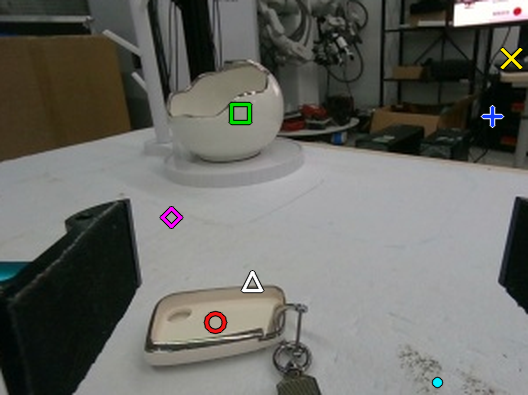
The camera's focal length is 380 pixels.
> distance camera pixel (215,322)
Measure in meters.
About 0.193 m.
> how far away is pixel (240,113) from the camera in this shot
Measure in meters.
About 0.391 m.
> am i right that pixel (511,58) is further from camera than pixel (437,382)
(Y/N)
Y.
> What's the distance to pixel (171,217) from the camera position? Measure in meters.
About 0.335 m.
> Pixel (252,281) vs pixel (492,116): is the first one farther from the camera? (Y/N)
N.
